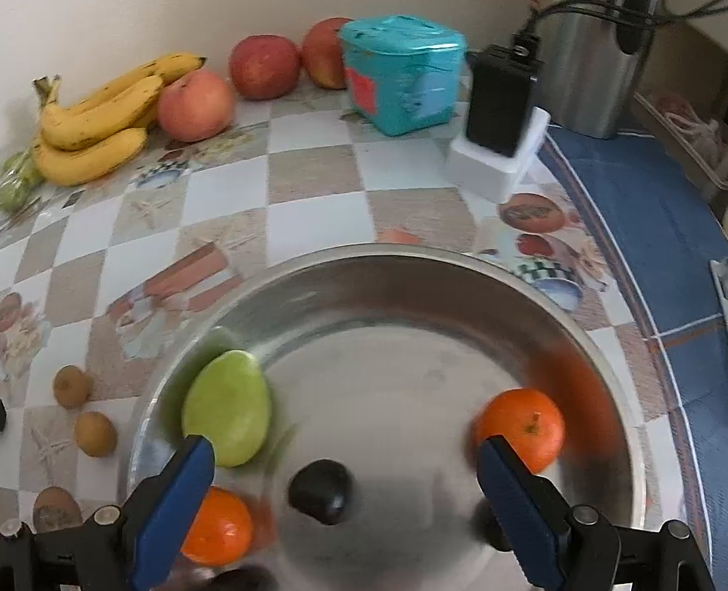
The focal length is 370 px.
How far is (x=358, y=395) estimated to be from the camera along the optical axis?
0.579 ft

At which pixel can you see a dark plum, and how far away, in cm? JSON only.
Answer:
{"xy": [321, 492], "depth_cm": 13.3}

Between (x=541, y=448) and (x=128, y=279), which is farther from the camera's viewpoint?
(x=128, y=279)

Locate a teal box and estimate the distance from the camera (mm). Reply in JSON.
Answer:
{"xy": [400, 74], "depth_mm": 233}

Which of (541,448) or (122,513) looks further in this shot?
(541,448)

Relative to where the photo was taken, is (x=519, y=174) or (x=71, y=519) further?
(x=519, y=174)

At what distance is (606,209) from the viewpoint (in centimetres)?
24.2

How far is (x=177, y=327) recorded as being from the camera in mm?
200

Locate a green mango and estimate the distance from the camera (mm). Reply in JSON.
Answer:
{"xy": [228, 407], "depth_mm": 142}

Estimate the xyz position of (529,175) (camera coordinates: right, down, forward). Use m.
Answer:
(0.130, -0.097, 0.260)

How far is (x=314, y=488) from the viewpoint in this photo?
0.134m

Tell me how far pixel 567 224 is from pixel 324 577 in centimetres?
26.2

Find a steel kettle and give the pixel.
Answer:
[584,29]

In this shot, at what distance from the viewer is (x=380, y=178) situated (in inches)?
10.08

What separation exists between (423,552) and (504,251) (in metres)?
0.176

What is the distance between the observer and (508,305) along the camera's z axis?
17.2cm

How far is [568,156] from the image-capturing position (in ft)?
0.903

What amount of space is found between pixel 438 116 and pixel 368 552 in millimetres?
311

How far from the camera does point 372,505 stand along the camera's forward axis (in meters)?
0.149

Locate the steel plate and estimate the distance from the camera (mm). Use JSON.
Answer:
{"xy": [403, 340], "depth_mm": 189}

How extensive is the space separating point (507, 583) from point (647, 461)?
0.103 m

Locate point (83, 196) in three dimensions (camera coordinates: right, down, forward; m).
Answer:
(-0.274, -0.109, 0.280)
